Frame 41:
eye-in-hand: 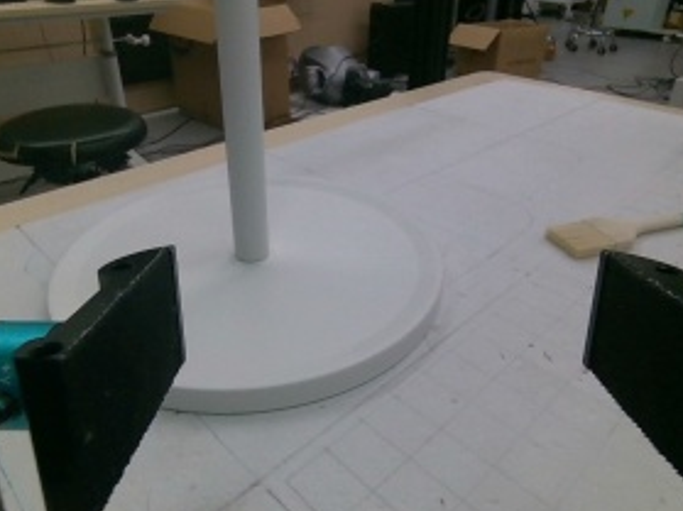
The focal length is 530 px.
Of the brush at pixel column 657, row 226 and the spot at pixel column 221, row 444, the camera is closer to the spot at pixel column 221, row 444.
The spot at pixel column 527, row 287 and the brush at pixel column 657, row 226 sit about 12.5 cm from each other.
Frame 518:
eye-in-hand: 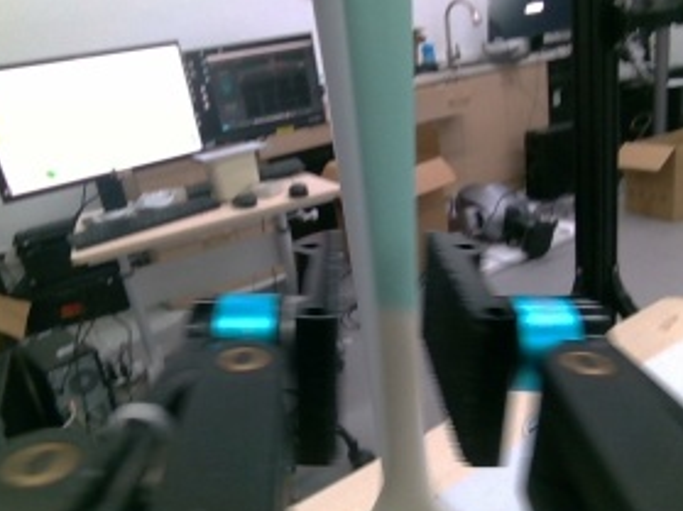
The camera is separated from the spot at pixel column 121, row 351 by 207.1 cm.
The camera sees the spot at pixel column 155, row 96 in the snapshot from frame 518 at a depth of 161.5 cm.
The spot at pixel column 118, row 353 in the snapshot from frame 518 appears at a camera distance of 205.2 cm.
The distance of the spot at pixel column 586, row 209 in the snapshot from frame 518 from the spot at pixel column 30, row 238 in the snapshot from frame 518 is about 231.6 cm.
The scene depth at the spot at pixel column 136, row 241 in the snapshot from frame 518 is 143.8 cm.
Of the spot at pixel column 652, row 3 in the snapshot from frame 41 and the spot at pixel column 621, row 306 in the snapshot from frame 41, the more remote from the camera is the spot at pixel column 652, row 3 in the snapshot from frame 41.
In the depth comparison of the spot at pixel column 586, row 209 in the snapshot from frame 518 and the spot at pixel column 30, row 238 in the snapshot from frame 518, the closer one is the spot at pixel column 586, row 209 in the snapshot from frame 518.
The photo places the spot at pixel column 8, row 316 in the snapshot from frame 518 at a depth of 213.8 cm.
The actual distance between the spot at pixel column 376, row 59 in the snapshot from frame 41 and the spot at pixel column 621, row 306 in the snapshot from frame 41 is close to 332.1 cm.
